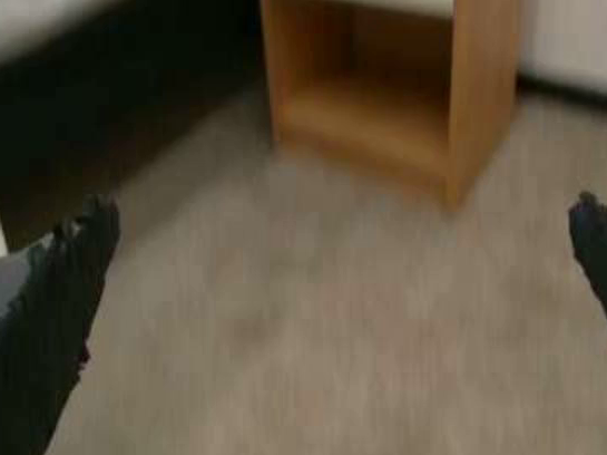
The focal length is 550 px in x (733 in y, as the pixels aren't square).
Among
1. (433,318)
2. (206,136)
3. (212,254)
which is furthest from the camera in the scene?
(206,136)

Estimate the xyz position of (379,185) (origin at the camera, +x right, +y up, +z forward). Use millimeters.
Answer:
(136, 56, 972)

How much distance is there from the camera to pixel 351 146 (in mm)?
1009

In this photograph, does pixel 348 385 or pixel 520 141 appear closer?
pixel 348 385

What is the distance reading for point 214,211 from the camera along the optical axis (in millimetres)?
979

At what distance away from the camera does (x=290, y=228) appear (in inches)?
36.29

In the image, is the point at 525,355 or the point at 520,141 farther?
the point at 520,141

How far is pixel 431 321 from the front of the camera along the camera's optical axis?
75.4 centimetres

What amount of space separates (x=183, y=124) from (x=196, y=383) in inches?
22.86

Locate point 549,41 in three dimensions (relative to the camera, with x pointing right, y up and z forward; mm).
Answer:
(510, 288, 1118)

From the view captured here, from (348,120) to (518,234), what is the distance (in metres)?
0.354

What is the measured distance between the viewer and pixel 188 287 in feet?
2.816

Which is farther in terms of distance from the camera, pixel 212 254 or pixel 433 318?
pixel 212 254

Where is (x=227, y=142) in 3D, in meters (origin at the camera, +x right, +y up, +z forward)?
(-0.157, 0.133, 1.126)

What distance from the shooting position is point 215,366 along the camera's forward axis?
29.50 inches

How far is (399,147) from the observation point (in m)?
0.955

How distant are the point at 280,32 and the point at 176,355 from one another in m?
0.530

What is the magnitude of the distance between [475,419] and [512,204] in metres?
0.347

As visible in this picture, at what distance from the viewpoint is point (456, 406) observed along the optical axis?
664 millimetres

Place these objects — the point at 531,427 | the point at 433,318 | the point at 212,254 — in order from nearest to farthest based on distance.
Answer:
1. the point at 531,427
2. the point at 433,318
3. the point at 212,254

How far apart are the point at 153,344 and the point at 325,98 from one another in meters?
0.531

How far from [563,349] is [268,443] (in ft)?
1.269

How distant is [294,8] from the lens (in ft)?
3.532
